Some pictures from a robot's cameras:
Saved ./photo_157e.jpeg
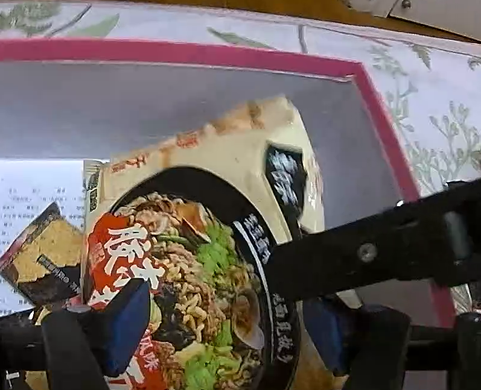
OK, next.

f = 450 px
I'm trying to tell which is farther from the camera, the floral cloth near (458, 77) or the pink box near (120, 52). the floral cloth
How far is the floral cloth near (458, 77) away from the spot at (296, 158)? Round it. 42 centimetres
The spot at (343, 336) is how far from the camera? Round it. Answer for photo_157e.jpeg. 10 centimetres
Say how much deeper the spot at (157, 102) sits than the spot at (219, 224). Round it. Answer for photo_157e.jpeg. 12 centimetres
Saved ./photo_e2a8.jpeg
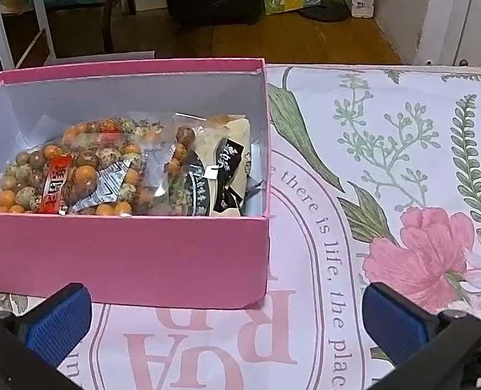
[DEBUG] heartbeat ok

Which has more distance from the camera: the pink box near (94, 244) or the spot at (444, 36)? the spot at (444, 36)
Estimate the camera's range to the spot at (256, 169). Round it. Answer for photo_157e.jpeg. 15 centimetres
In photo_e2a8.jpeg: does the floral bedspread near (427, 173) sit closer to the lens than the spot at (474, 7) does yes
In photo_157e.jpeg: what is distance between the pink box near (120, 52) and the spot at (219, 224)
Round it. 13 centimetres
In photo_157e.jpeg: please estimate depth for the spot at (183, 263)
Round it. 15 centimetres
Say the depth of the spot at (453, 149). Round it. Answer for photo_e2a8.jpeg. 49 centimetres
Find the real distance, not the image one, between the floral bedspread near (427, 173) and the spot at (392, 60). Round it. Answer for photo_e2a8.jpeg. 123 centimetres
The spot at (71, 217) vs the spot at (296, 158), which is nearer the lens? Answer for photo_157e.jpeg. the spot at (296, 158)
